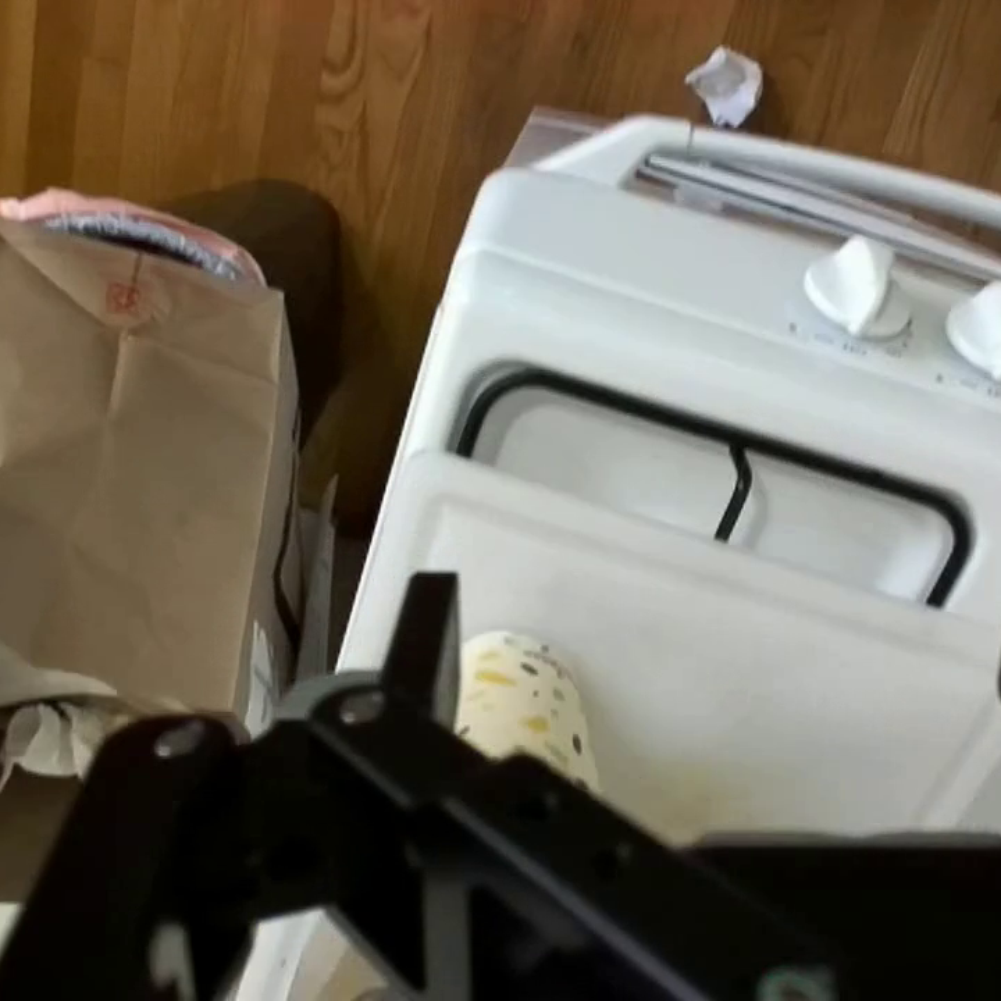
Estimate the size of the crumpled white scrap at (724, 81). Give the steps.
Actual size ≈ 8.9 cm
Edge pixels: (705, 59), (751, 112)
Size in the image = √((751 − 705)² + (112 − 59)²) = 70 px
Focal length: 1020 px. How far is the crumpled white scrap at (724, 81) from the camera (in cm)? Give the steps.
Depth = focal length × actual size ÷ size in the image = 1020 × 8.9 ÷ 70 = 129.7 cm
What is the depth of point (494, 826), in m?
0.088
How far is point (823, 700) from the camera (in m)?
0.447
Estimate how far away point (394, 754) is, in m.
0.107
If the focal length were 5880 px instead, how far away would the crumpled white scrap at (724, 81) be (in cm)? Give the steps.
Depth = focal length × actual size ÷ size in the image = 5880 × 8.9 ÷ 70 = 747.6 cm
